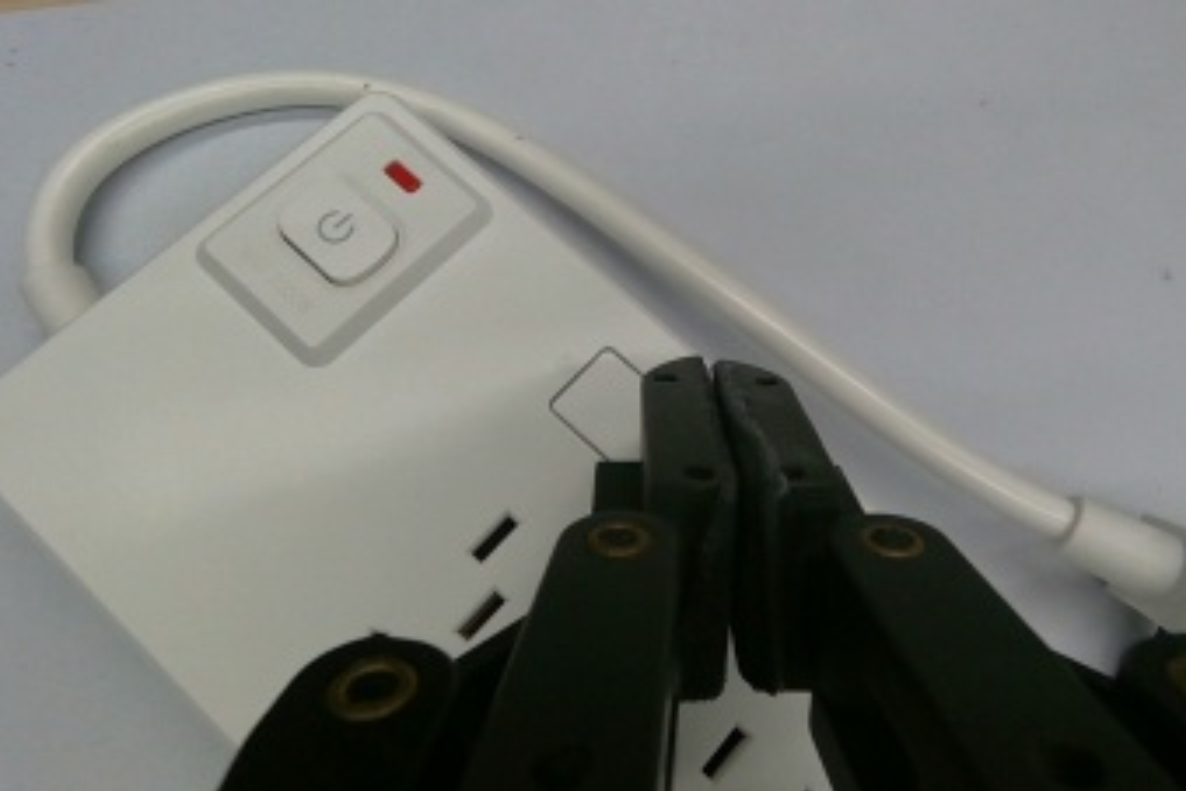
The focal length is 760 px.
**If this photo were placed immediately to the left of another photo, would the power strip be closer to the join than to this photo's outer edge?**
no

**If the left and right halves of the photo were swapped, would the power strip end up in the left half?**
no

